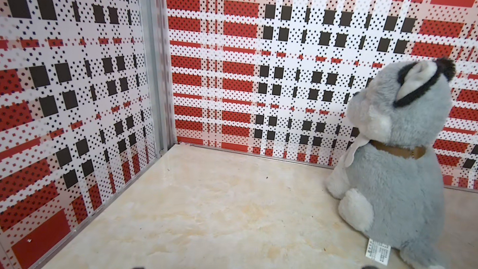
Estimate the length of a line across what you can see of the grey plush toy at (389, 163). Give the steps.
Physical size ≈ 21.7 cm
Endpoints: (388, 244), (391, 64)
Size in the image = sqrt((391 - 388)^2 + (244 - 64)^2) = 180 px
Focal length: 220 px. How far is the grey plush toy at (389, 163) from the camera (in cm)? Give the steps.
Depth = focal length * physical size / size in the image = 220 * 21.7 / 180 = 26.5 cm
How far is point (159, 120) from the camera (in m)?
0.521
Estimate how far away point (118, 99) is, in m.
0.405
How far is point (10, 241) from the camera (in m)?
0.267
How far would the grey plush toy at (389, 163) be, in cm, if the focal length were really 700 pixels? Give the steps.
Depth = focal length * physical size / size in the image = 700 * 21.7 / 180 = 84.4 cm
